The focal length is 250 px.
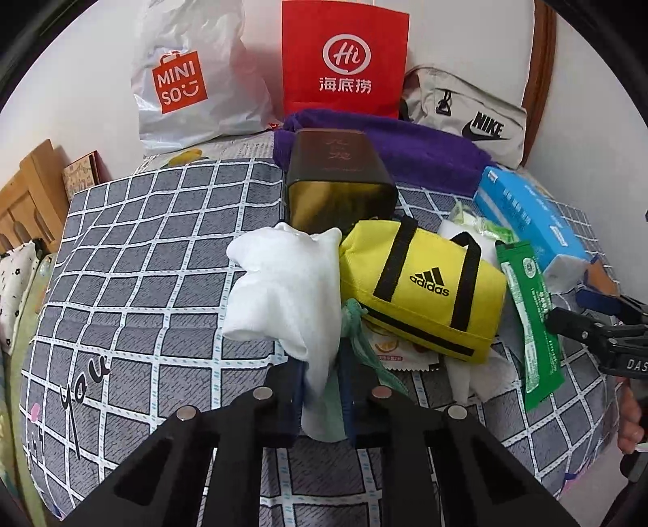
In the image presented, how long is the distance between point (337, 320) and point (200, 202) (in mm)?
206

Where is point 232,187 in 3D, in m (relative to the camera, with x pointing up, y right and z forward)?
(0.101, -0.094, 0.243)

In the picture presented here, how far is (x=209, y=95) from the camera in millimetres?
273

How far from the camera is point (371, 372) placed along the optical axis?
92mm

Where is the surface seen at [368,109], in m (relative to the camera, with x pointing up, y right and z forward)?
(0.329, 0.093, 0.388)

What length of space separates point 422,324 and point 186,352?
0.140 m

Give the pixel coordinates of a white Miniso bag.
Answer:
(190,77)

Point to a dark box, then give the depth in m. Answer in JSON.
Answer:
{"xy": [336, 182], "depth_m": 0.158}

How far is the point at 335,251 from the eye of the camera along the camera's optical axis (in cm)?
12.8

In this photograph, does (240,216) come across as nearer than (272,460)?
No

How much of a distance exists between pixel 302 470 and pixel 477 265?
154mm

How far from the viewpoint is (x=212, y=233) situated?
20.5 cm

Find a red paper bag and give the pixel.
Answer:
[344,61]

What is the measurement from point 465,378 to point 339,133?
0.239 meters

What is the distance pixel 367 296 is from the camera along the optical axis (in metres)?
0.136

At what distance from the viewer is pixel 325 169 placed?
16.5cm

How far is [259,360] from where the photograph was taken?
13.5 cm

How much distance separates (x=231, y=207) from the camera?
224 millimetres

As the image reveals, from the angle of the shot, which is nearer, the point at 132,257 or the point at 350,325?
the point at 350,325

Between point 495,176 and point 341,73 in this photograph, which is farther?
point 341,73
